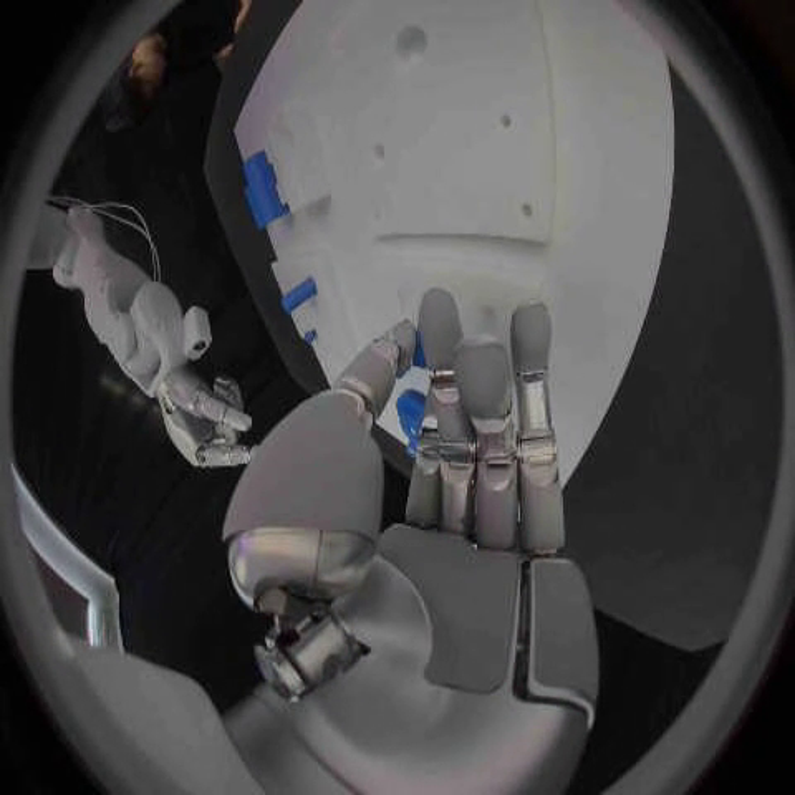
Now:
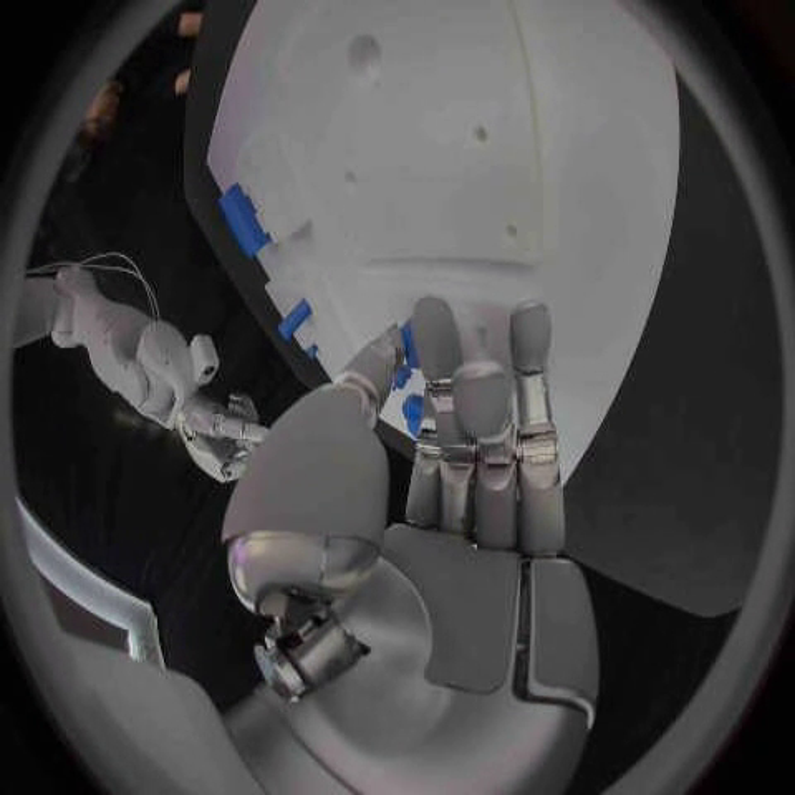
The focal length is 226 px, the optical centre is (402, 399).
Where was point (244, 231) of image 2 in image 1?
[260, 199]
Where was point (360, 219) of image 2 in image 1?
[381, 194]
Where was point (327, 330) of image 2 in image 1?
[328, 313]
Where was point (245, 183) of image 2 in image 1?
[272, 151]
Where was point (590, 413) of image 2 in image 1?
[591, 413]
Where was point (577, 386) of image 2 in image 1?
[579, 382]
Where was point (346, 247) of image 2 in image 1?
[363, 223]
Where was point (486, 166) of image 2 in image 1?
[506, 154]
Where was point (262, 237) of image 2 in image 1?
[278, 207]
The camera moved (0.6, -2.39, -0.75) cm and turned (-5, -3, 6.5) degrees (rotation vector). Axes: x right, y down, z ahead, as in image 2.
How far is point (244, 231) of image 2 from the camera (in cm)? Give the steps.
Same point in image 1: (260, 199)
Lens distortion: too large to triangulate
Depth: about 15.0 cm
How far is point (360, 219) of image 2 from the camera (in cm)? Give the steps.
Same point in image 1: (381, 194)
Lens distortion: too large to triangulate
Depth: about 11.6 cm
